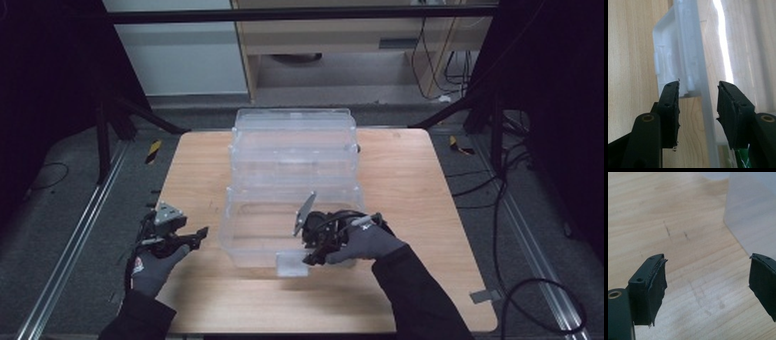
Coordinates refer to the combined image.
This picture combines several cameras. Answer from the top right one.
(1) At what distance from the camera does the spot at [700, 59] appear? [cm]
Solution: 8.8 cm
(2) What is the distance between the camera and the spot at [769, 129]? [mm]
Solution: 63 mm
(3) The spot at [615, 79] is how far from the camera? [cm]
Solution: 18.7 cm
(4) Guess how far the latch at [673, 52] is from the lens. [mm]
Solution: 128 mm
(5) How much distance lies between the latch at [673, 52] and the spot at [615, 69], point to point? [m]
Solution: 0.100 m
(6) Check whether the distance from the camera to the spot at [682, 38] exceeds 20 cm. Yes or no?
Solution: no
